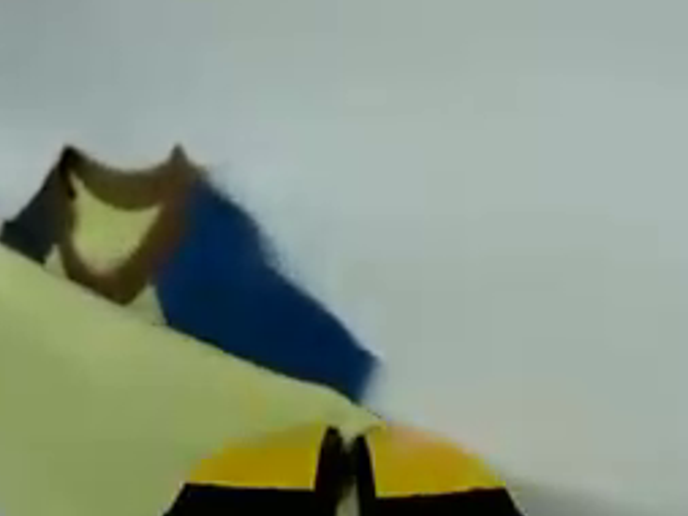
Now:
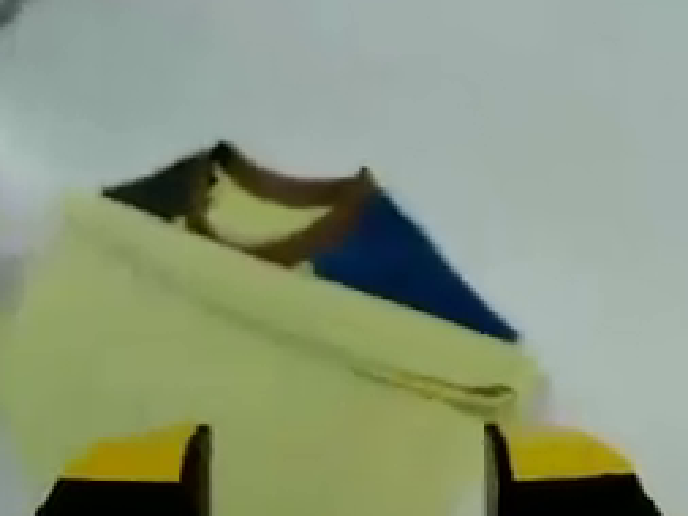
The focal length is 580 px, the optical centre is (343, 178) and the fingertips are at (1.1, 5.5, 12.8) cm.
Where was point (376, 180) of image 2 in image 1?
[192, 159]
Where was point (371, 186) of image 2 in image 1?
[188, 168]
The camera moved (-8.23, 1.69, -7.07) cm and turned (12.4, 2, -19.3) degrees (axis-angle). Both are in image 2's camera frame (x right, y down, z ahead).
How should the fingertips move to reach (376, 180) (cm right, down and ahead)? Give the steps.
Same point in image 1: (192, 159)
Lens distortion: small
Without the rotation = (192, 159) rotated by (-12.4, -2, 19.3) degrees = (163, 230)
Shift in x = 163 - 376 = -213 px
Pixels from centre = 163 - 343 = -180 px
Depth = (focal length * move right - pixels from centre * move ahead) / shift = (580 * (-8.23) - (-180) * (-7.07)) / (-213) = (-4773.4 - 1272.6) / (-213) = -6046 / (-213) = 28.4 cm
Right of the camera = (x - centre x) * depth / focal length = (376 - 343) * 28.4 / 580 = 1.6 cm
Down from the camera = (y - centre y) * depth / focal length = (180 - 178) * 28.4 / 580 = 0.1 cm
Offset = (right, down, depth) - fingertips = (1.6, 0.1, 28.4) - (1.1, 5.5, 12.8) = (0.5, -5.4, 15.6) cm
Is that point where the fingertips would close? no
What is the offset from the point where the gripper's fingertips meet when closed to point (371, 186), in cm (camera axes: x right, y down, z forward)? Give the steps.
Same point in image 1: (188, 168)
Lens distortion: small
Without the rotation = (188, 168) rotated by (-12.4, -2, 19.3) degrees = (156, 237)
Shift in x = 156 - 371 = -215 px
Pixels from centre = 156 - 343 = -187 px
Depth = (focal length * move right - pixels from centre * move ahead) / shift = (580 * (-8.23) - (-187) * (-7.07)) / (-215) = (-4773.4 - 1322.09) / (-215) = -6095.49 / (-215) = 28.4 cm
Right of the camera = (x - centre x) * depth / focal length = (371 - 343) * 28.4 / 580 = 1.4 cm
Down from the camera = (y - centre y) * depth / focal length = (186 - 178) * 28.4 / 580 = 0.4 cm
Offset = (right, down, depth) - fingertips = (1.4, 0.4, 28.4) - (1.1, 5.5, 12.8) = (0.3, -5.1, 15.6) cm
Is that point where the fingertips would close? no
